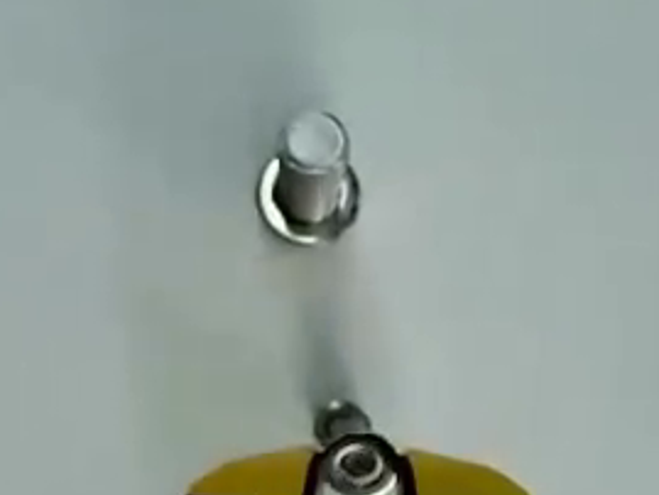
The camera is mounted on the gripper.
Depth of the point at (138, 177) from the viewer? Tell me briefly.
The depth of the point at (138, 177) is 19.1 cm.
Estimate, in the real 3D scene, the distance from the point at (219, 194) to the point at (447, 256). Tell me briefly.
Between the point at (219, 194) and the point at (447, 256), the distance is 8.8 cm.
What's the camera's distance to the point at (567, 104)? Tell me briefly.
The point at (567, 104) has a depth from the camera of 20.9 cm.
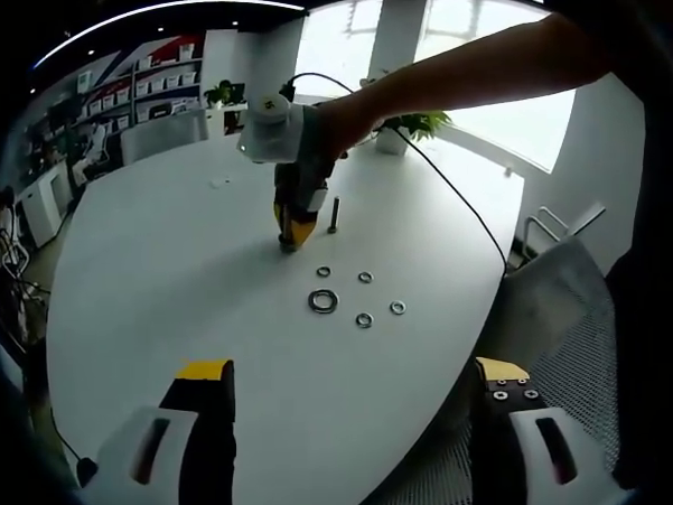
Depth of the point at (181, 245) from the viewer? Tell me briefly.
The depth of the point at (181, 245) is 31.6 cm.
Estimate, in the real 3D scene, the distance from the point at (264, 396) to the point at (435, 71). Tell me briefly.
Between the point at (264, 396) and the point at (435, 71), the distance is 36.3 cm.
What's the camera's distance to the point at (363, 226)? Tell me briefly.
The point at (363, 226) has a depth from the camera of 41.1 cm.
